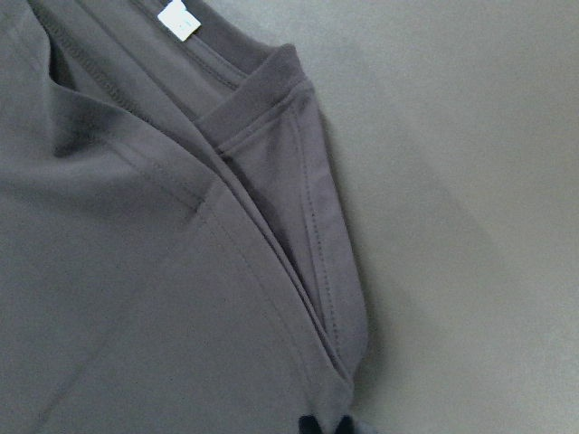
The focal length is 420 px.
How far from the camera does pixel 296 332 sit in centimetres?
16.7

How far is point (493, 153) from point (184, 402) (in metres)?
0.17

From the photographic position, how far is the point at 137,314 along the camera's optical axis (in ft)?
0.61

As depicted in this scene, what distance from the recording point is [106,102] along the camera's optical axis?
193 millimetres

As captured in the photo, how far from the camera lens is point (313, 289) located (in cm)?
17.2

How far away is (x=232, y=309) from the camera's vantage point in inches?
6.97

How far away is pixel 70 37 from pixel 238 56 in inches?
3.39

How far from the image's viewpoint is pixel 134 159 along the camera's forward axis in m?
0.19

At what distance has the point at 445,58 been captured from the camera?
18.3 cm

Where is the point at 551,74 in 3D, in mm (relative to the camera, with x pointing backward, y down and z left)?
(-176, -60, -110)

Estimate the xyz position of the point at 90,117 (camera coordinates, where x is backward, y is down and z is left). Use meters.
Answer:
(-0.192, -0.045, 0.092)

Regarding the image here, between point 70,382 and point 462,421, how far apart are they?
0.590 feet

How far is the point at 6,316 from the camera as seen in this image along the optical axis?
0.21m

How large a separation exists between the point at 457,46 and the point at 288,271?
0.12m

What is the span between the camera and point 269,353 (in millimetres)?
171

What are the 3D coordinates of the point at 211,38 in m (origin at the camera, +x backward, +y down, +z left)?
(-0.192, -0.081, 0.036)

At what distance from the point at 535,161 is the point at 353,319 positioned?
0.337 feet

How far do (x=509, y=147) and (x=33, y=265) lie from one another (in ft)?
0.74
